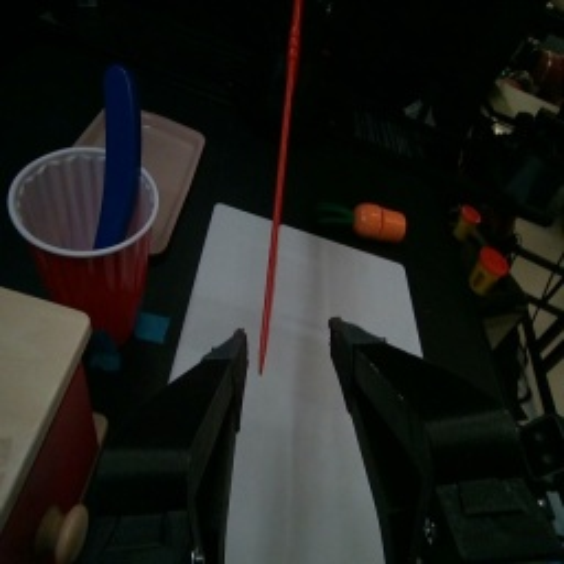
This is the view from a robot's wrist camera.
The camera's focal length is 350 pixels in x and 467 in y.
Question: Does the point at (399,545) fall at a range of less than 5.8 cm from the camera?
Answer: No

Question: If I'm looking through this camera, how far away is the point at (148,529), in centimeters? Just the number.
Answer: 6.9

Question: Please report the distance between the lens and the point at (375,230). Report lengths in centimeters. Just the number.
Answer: 53.1

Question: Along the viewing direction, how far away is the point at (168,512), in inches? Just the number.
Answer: 2.7

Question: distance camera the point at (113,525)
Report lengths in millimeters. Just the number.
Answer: 69

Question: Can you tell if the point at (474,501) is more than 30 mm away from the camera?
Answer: Yes

